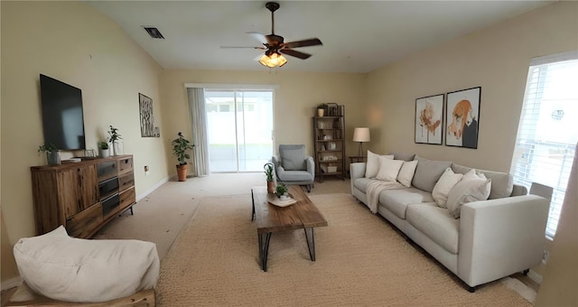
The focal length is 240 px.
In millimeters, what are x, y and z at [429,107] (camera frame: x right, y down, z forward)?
(2301, -747, 3871)

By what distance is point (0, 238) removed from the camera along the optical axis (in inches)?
70.5

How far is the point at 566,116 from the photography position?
84.9 inches

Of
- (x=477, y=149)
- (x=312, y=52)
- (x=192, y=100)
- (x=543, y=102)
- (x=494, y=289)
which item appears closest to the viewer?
(x=494, y=289)

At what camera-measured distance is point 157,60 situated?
15.9ft

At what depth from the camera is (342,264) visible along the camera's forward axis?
2.19 meters

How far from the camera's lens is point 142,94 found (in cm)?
430

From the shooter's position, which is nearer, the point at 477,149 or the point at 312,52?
the point at 477,149

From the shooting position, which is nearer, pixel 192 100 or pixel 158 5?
pixel 158 5

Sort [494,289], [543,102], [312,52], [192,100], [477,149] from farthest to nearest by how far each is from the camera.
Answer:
[192,100] > [312,52] > [477,149] > [543,102] > [494,289]

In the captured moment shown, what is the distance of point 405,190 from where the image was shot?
3105 mm

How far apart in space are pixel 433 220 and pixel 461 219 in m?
0.29

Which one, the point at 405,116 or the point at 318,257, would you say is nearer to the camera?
the point at 318,257

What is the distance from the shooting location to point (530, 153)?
2.46m

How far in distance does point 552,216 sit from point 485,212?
3.43 feet

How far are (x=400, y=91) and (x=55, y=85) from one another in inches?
199

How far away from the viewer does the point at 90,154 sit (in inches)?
109

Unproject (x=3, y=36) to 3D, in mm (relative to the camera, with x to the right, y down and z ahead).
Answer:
(-2201, -901, 1819)

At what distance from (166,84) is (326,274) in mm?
5334

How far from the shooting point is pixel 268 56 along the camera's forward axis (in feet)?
9.35

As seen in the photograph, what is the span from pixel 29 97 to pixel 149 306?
211 cm

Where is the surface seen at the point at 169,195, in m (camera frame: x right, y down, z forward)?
(-2.19, 0.77, 4.32)

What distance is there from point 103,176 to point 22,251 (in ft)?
5.92
